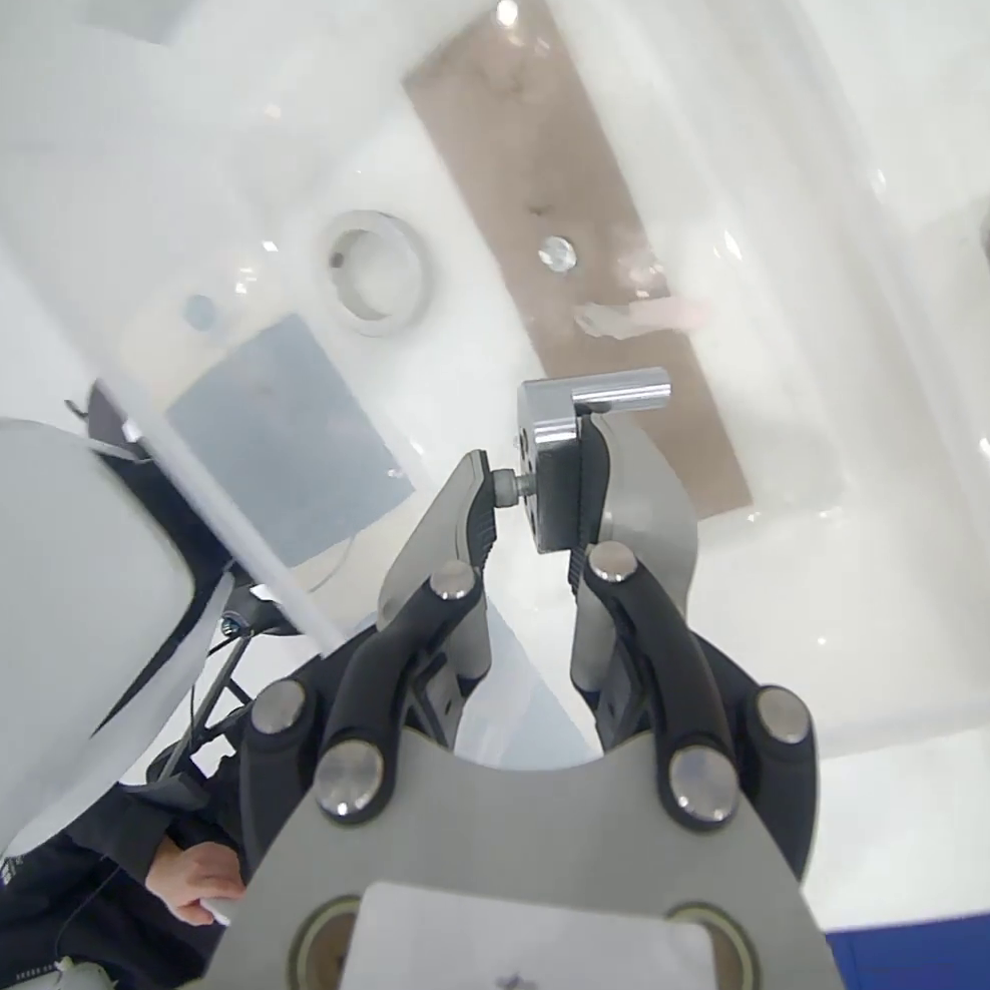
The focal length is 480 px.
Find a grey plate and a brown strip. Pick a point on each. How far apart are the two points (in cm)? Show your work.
Grey plate: pixel (285, 436), depth ≈ 20.9 cm
Brown strip: pixel (507, 139), depth ≈ 17.8 cm
Difference across the image ≈ 14.9 cm
Depth difference = 20.9 - 17.8 = 3.1 cm
Straight-line distance = sqrt(difference across the image^2 + depth difference^2) = sqrt(14.9^2 + 3.1^2) = 15.2 cm
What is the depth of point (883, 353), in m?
0.18
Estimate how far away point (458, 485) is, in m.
0.12
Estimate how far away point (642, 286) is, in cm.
18.9
